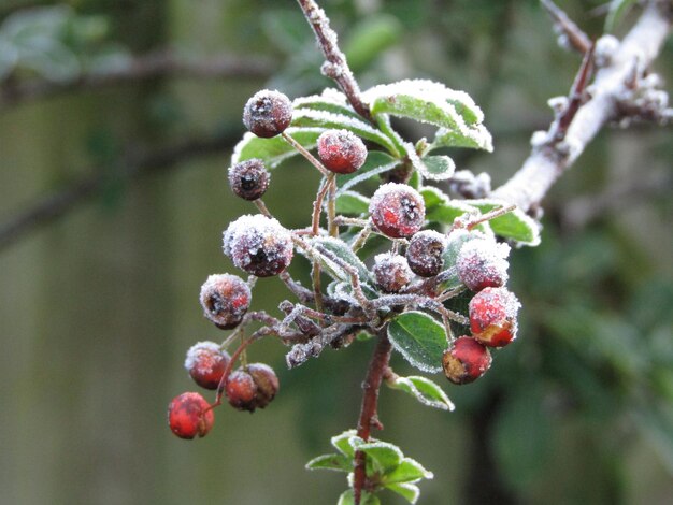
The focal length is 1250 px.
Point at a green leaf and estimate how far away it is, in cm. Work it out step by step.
Location: (433, 110)
Endpoints: (373, 87), (489, 133)
Apparent span = sqrt((489 - 373)^2 + (133 - 87)^2) = 125 px
Physical span ≈ 1.8 cm
Depth = focal length * physical span / apparent span = 1250 * 1.8 / 125 = 18.0 cm
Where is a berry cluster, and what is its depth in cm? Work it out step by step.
Location: (340, 300)
Endpoints: (201, 303), (504, 245)
Apparent span = sqrt((504 - 201)^2 + (303 - 245)^2) = 309 px
Physical span ≈ 4.2 cm
Depth = focal length * physical span / apparent span = 1250 * 4.2 / 309 = 17.0 cm
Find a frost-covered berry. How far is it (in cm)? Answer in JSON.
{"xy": [258, 245], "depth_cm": 16.2}
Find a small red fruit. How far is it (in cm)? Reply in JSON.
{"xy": [493, 316], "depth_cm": 16.2}
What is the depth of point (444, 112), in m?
0.18
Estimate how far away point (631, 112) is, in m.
0.23
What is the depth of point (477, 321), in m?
0.16
